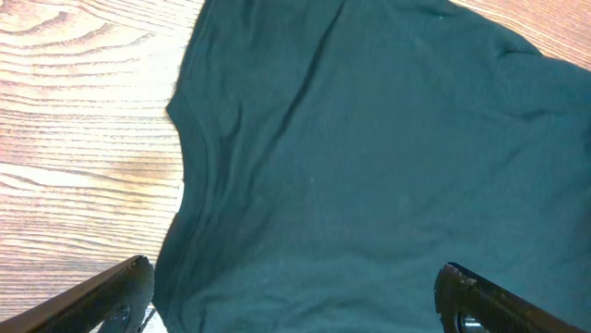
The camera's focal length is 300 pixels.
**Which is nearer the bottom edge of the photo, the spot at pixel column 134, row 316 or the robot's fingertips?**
The spot at pixel column 134, row 316

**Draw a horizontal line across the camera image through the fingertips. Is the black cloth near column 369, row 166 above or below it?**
Above

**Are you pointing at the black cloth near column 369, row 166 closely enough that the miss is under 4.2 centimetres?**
No

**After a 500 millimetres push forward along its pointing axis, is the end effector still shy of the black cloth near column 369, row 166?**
No

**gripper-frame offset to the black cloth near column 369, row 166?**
Right: 7.6 centimetres / down: 6.6 centimetres / forward: 21.3 centimetres

